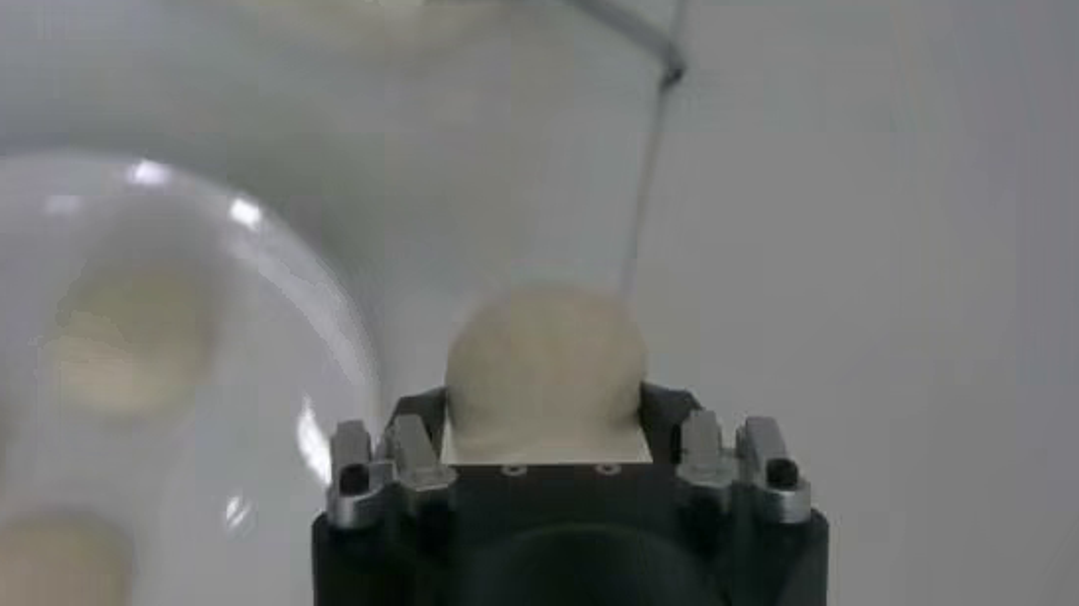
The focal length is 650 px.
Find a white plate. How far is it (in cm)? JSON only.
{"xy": [206, 476], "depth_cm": 38.2}
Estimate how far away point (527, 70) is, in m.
0.506
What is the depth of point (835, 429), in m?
0.637
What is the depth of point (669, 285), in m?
0.554
